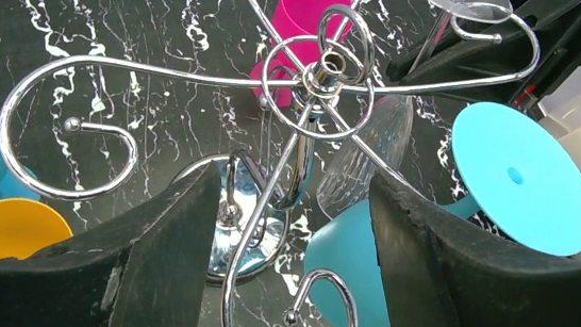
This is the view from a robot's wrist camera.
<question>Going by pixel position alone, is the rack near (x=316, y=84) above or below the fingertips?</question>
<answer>above</answer>
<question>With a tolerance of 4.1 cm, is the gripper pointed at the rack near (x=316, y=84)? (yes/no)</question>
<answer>yes</answer>
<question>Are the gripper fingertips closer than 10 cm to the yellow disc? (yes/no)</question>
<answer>no</answer>
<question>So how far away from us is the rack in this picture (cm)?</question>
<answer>roughly 19.8 cm</answer>
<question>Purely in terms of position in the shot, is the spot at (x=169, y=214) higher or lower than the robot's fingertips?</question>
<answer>lower</answer>
